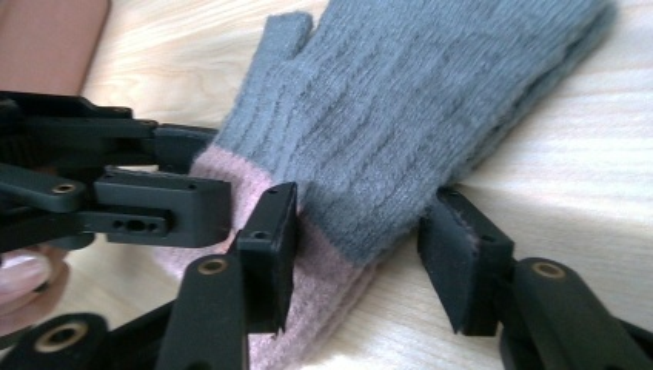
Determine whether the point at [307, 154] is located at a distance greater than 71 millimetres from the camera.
Yes.
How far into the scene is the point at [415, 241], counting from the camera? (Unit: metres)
Approximately 0.110 metres.
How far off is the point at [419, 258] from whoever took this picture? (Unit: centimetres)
Approximately 10.8 centimetres.
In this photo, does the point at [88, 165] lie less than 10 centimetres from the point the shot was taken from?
No.
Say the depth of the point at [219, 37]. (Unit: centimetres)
Approximately 21.7 centimetres.
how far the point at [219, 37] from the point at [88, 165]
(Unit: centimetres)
Approximately 11.6 centimetres.
